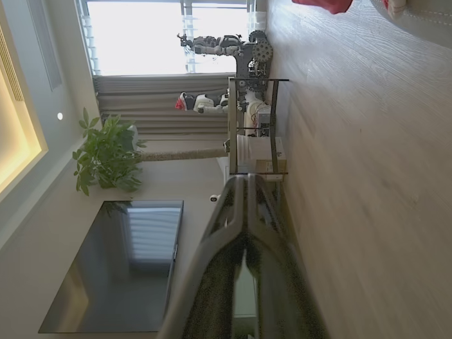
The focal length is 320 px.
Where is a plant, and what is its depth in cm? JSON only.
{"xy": [105, 152], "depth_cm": 364.4}
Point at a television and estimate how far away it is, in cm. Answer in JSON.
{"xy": [115, 265], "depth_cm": 250.3}
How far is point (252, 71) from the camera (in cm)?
362.5
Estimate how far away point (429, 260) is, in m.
0.79
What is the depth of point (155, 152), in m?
3.78
